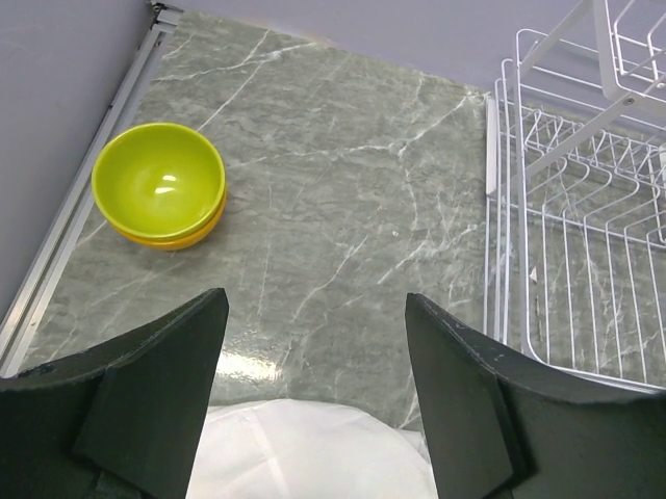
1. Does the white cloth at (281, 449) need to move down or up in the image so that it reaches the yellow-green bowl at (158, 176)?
up
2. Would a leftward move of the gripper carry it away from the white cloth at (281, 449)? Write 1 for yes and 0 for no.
0
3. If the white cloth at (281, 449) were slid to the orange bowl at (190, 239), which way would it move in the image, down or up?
up
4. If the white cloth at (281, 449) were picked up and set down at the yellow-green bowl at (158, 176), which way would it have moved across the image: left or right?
left
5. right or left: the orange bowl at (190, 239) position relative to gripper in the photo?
left
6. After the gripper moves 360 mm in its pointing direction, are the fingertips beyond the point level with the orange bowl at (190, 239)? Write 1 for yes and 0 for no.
1
